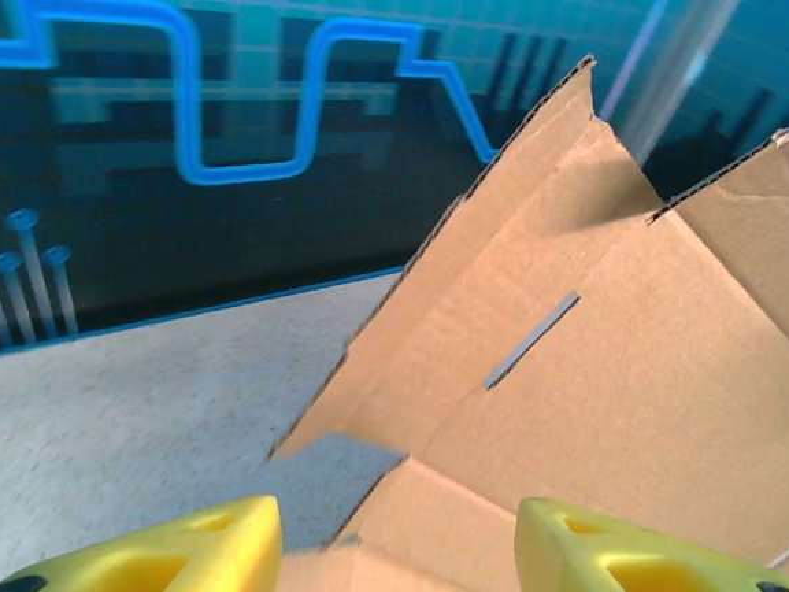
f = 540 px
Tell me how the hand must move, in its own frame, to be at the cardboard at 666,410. 13.7 cm right / 8.8 cm down / 15.7 cm forward
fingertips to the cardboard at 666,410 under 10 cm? Nope
